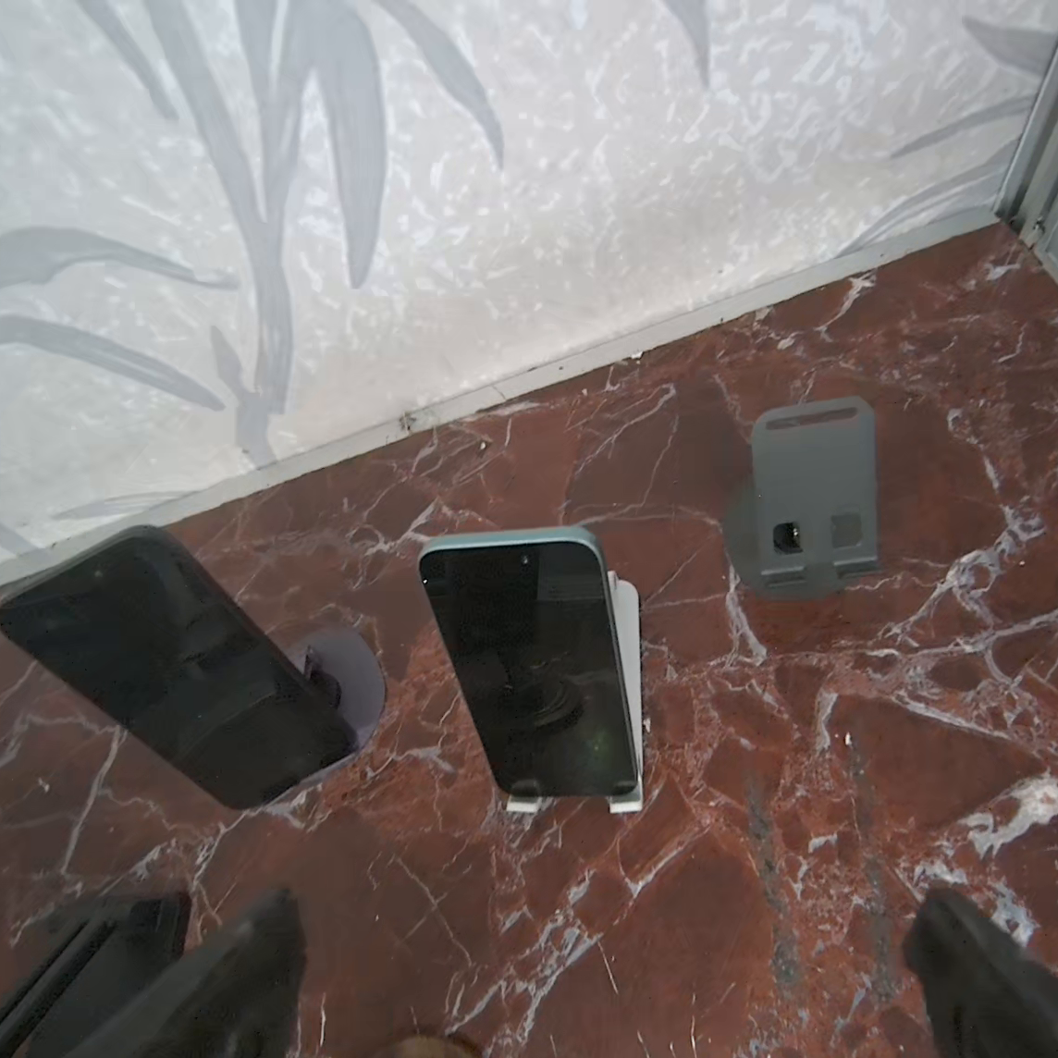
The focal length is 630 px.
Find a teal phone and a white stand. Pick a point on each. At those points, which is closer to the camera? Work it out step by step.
Teal phone: at (514, 587), depth ≈ 23.7 cm
White stand: at (625, 799), depth ≈ 30.6 cm
Comparison: 23.7 < 30.6
Answer: teal phone
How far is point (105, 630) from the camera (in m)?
0.26
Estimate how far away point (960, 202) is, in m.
0.47
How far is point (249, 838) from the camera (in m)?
0.35
